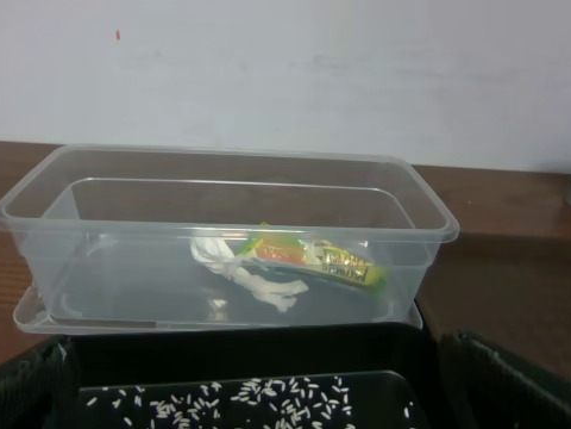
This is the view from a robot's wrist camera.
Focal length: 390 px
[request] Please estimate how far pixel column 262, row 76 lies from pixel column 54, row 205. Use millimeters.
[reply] Approx. 339mm.
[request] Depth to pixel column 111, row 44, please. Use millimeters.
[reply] Approx. 507mm.
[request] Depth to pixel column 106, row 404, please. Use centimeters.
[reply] Approx. 24.0cm.
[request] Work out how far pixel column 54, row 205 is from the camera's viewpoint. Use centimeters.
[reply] Approx. 30.6cm.
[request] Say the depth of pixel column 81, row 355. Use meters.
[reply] Approx. 0.241m.
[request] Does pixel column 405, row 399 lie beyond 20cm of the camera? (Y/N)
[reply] Y.
